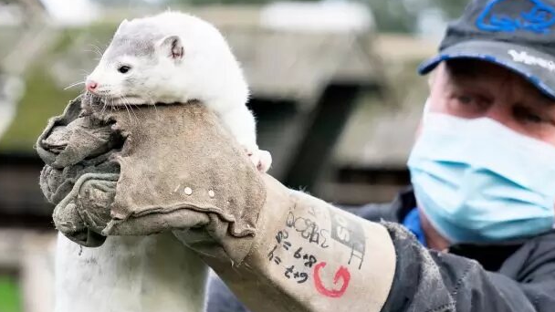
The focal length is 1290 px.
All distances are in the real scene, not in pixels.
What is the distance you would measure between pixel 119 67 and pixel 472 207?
108 cm

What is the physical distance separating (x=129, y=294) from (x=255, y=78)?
12.1 metres

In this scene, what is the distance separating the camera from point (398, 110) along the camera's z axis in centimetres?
1719

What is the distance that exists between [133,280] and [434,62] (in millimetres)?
1092

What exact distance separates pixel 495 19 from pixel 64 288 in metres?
1.23

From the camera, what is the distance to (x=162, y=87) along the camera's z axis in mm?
2261

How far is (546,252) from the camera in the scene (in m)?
2.86

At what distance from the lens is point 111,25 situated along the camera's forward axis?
14135 millimetres

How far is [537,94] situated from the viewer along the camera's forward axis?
120 inches

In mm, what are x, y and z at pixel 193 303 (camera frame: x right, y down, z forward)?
(-160, 283, 2467)

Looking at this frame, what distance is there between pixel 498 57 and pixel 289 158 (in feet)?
43.1

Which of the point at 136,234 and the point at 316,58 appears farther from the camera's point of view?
the point at 316,58

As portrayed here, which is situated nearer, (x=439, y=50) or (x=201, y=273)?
(x=201, y=273)

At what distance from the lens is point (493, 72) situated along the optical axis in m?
3.09

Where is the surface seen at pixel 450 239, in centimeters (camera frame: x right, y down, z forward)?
(41, 20, 311)

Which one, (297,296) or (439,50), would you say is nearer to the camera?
(297,296)

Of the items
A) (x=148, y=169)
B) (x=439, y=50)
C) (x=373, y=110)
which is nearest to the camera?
(x=148, y=169)

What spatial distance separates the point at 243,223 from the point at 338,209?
0.26m

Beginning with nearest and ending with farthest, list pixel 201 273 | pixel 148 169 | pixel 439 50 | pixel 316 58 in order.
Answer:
pixel 148 169 → pixel 201 273 → pixel 439 50 → pixel 316 58

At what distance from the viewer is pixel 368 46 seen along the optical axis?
1494 centimetres

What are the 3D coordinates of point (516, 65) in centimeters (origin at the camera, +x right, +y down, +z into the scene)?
(52, -20, 286)

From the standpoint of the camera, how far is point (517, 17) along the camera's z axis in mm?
3027

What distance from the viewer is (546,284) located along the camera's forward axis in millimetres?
2629
